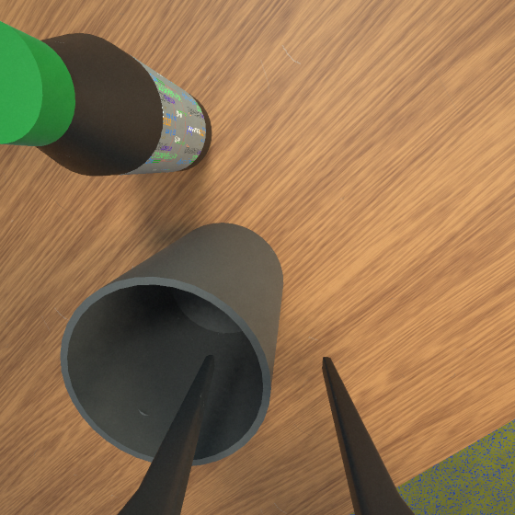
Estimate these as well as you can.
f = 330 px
Q1. What distance along the pointing axis separates the jaws from the point at x=115, y=293? A rough figure will do. Spell it out.
A1. three centimetres

Q2. What distance along the pointing axis separates the jaws from the mug at x=170, y=337? A rough figure will do. Spell it out.
A2. seven centimetres

Q3. What distance along the pointing axis separates the jaws from the point at x=156, y=79? A rough figure will do. Spell it out.
A3. five centimetres

